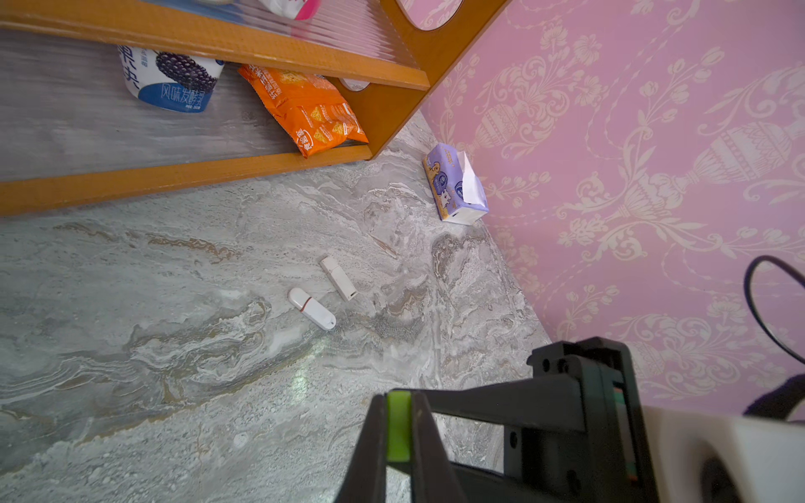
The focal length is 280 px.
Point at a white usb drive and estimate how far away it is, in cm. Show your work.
Pixel: (300, 299)
Endpoints: (289, 291), (333, 326)
Apparent size = √((333 - 289)² + (326 - 291)²) = 56 px
True size ≈ 5.9 cm
Depth = focal length · true size / apparent size = 280 · 5.9 / 56 = 29.5 cm
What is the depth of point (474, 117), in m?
0.67
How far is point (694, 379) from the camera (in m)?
0.55
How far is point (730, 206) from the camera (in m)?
0.46
